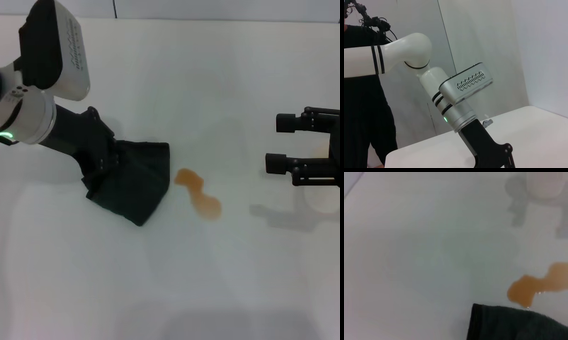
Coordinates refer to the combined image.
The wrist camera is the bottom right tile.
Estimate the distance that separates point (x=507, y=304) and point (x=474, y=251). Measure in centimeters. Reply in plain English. The real-world distance between point (x=507, y=304) and point (x=474, y=251) is approximately 8.3cm.
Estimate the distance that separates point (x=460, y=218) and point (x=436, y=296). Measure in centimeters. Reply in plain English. The real-world distance between point (x=460, y=218) and point (x=436, y=296) is approximately 12.8cm.
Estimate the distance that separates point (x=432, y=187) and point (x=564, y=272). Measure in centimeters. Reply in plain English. The real-world distance between point (x=432, y=187) and point (x=564, y=272) is approximately 25.2cm.
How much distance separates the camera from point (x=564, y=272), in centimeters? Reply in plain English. From where the picture was taken, point (x=564, y=272) is about 24.8cm away.
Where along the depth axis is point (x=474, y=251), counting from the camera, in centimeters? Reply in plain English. From the viewpoint of this photo, point (x=474, y=251) is 28.6cm away.
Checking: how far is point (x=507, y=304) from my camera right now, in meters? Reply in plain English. The range from the camera to point (x=507, y=304) is 0.238m.
